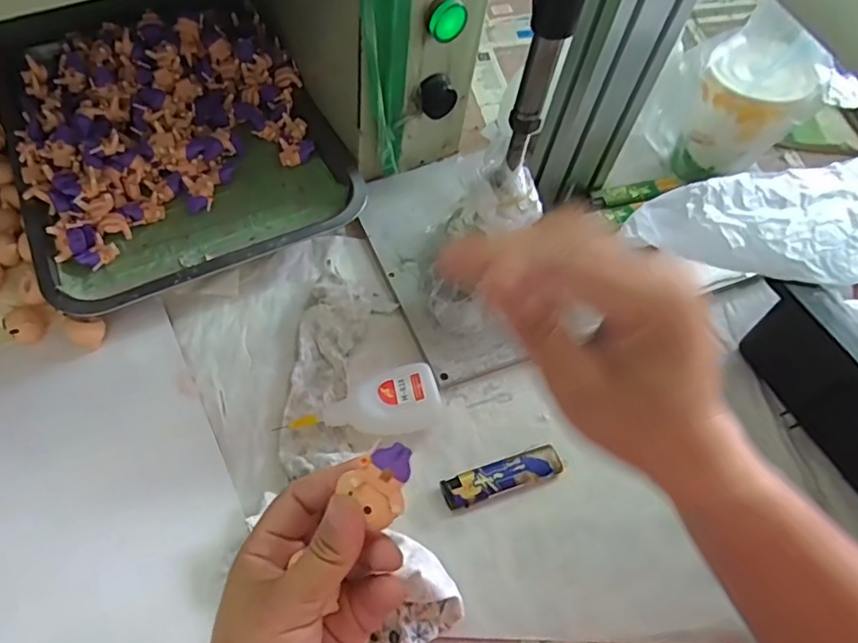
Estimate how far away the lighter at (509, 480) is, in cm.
37.4
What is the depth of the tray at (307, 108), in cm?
48.3
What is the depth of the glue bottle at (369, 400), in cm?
39.2
